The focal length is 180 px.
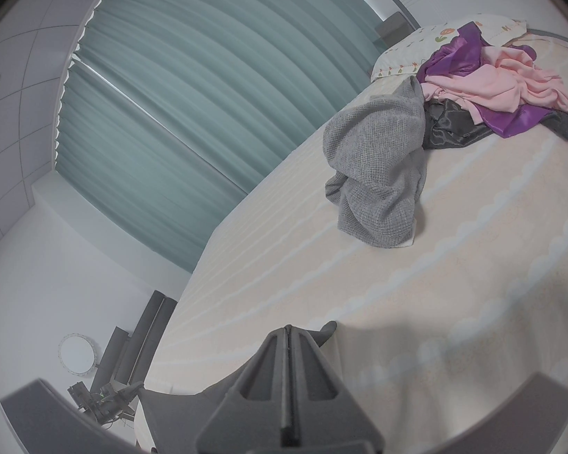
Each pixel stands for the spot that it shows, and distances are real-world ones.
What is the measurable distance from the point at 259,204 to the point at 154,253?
2154 mm

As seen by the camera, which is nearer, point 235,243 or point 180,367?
point 180,367

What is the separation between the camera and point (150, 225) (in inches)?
70.47

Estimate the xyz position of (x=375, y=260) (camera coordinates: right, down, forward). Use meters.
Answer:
(0.109, 0.039, 0.198)

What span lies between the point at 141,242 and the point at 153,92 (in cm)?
184.5

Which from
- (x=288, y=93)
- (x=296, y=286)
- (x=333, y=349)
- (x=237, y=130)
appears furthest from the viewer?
(x=237, y=130)

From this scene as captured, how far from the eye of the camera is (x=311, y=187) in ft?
1.550

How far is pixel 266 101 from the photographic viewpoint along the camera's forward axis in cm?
113.1

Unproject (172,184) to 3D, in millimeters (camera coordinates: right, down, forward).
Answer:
(-1026, -406, 1489)

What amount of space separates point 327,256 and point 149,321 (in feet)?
7.774

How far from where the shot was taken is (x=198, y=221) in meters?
1.738

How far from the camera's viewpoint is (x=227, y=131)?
4.068 ft

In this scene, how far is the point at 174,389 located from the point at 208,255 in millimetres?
718

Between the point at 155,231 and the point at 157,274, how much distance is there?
23.79 inches

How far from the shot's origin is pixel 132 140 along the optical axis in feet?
3.999

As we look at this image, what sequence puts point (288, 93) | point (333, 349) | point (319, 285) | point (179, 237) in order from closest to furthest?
1. point (333, 349)
2. point (319, 285)
3. point (288, 93)
4. point (179, 237)

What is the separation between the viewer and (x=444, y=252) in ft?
0.454

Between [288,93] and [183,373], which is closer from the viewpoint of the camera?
[183,373]

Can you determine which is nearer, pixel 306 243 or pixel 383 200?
pixel 383 200

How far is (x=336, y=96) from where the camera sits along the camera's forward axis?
1.107m

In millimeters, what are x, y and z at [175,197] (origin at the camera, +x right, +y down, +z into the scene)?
(-1041, -292, 1573)

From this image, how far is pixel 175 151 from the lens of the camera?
1312 mm

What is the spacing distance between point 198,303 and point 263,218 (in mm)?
390
